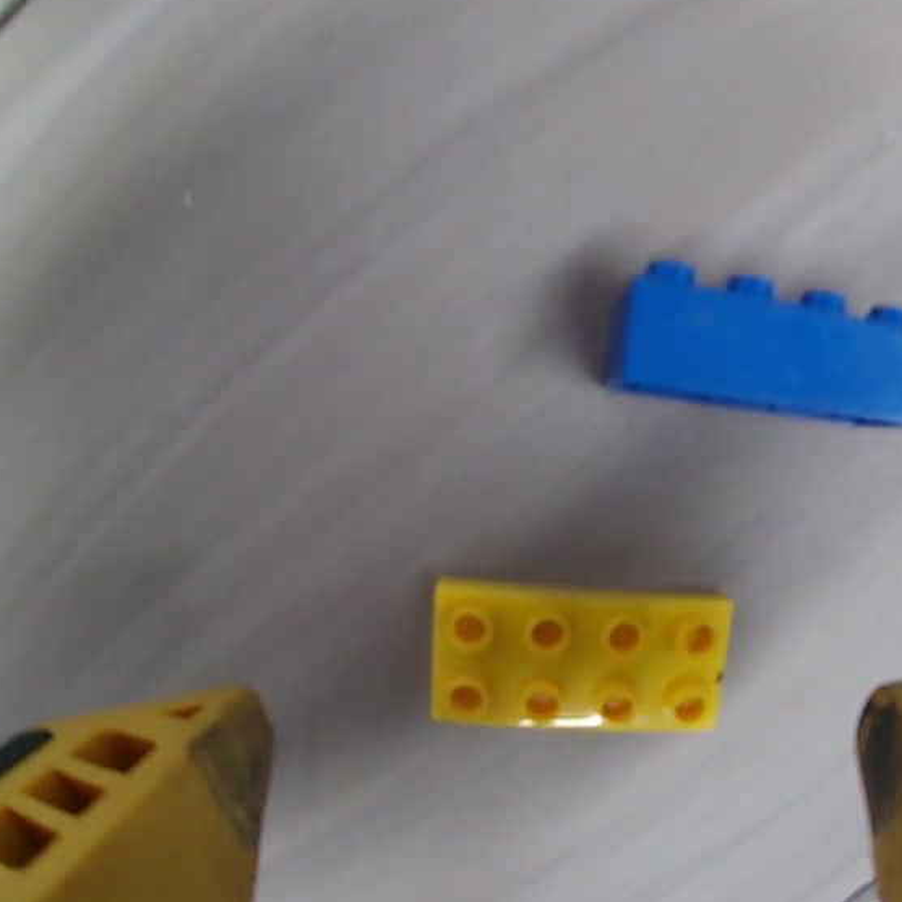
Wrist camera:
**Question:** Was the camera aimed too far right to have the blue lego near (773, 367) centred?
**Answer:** no

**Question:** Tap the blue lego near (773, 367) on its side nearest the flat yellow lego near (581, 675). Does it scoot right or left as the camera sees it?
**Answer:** right

